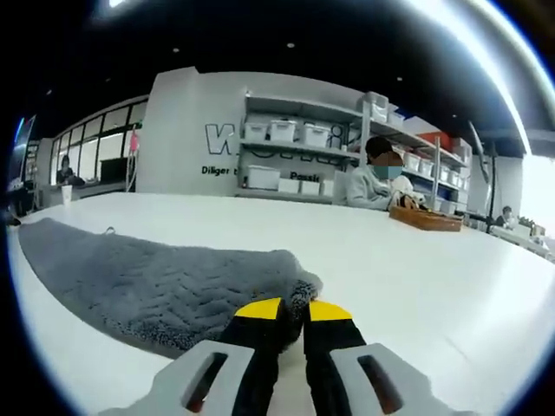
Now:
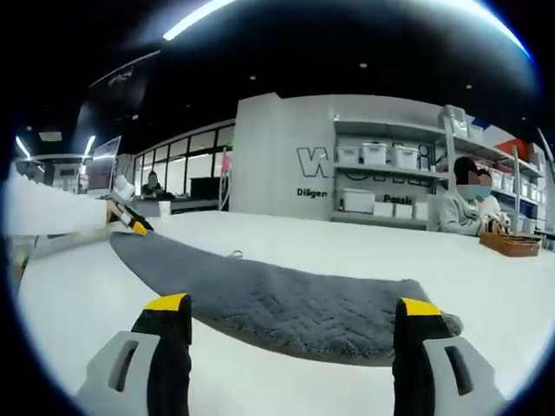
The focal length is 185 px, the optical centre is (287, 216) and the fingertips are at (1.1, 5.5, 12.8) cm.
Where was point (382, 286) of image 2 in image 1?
[241, 258]
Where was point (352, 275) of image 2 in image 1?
[213, 246]
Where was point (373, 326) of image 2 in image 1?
[206, 307]
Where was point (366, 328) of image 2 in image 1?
[194, 309]
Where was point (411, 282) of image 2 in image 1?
[283, 252]
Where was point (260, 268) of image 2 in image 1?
[117, 241]
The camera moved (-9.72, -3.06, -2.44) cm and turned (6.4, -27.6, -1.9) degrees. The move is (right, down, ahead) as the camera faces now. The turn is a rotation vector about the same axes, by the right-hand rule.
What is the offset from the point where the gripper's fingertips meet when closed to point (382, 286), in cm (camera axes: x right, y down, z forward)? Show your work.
In image 1: (241, 258)
Lens distortion: too large to triangulate
Depth ≈ 24.2 cm
Right of the camera ≈ 14.7 cm
Down from the camera ≈ 10.8 cm
Offset = (right, down, depth) − fingertips = (14.7, 10.8, 24.2) − (1.1, 5.5, 12.8) = (13.6, 5.3, 11.4) cm
Between the fingers? no
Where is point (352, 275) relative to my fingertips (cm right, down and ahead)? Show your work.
In image 1: (213, 246)
Lens distortion: too large to triangulate
Depth ≈ 30.6 cm
Right of the camera ≈ 11.7 cm
Down from the camera ≈ 10.6 cm
Offset = (right, down, depth) − fingertips = (11.7, 10.6, 30.6) − (1.1, 5.5, 12.8) = (10.6, 5.1, 17.8) cm
Between the fingers? no
